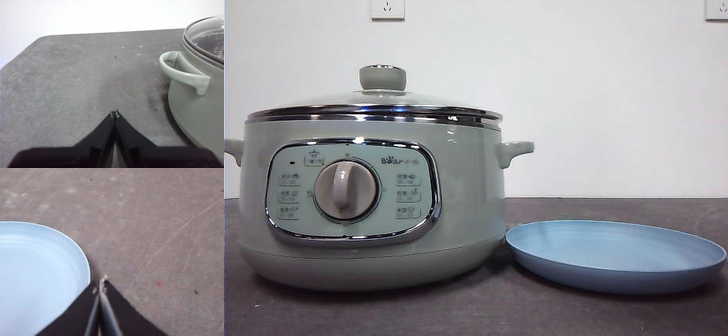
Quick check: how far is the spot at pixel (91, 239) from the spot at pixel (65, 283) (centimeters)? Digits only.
8.4
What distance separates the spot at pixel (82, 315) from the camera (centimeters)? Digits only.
9.5
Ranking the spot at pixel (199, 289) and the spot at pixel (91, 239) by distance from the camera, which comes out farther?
spot at pixel (91, 239)
